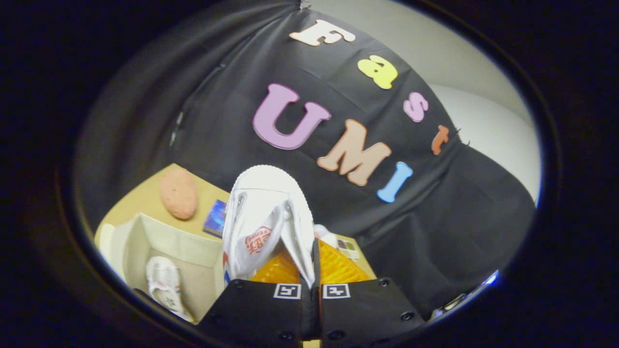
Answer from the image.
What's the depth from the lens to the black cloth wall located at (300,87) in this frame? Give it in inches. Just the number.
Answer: 24.5
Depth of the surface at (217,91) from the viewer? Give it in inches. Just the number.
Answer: 21.0
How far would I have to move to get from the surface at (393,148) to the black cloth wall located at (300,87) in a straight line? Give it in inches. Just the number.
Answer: 25.6
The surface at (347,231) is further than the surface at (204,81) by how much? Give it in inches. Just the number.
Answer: 20.6
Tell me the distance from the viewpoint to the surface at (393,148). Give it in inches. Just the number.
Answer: 33.2
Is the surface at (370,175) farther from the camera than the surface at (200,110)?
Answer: Yep
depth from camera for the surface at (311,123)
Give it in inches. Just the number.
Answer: 27.9
